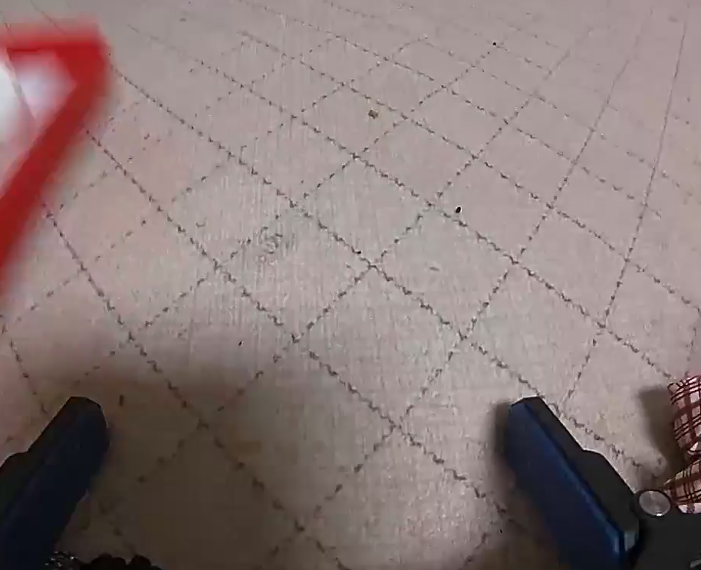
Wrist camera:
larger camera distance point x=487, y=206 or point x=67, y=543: point x=487, y=206
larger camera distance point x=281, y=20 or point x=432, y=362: point x=281, y=20
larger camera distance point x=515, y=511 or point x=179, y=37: point x=179, y=37
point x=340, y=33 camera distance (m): 0.25
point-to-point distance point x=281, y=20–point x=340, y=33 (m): 0.04
